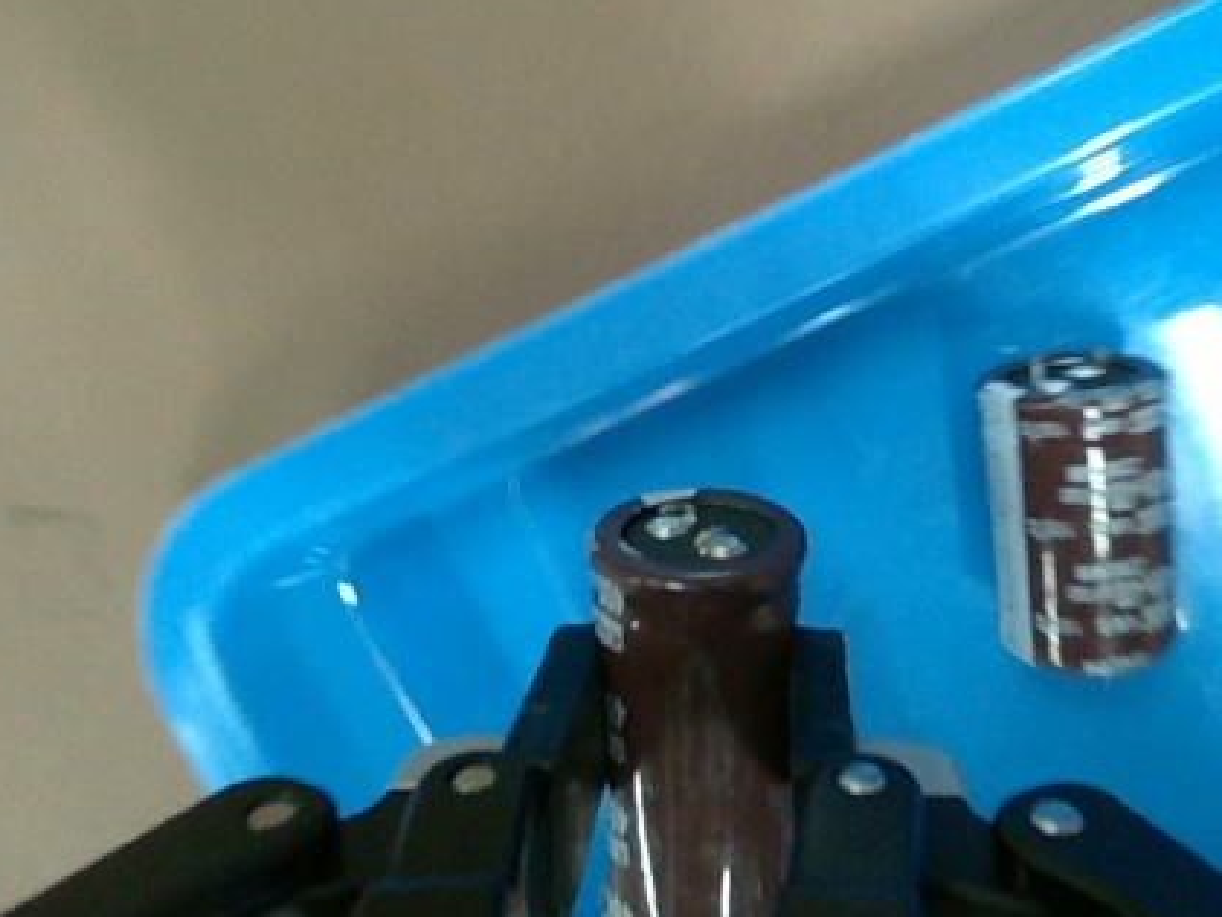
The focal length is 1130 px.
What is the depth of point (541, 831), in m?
0.119
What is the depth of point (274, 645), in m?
0.208
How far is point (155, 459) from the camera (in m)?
0.229
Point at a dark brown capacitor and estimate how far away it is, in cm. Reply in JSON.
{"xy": [1069, 419], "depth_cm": 17.1}
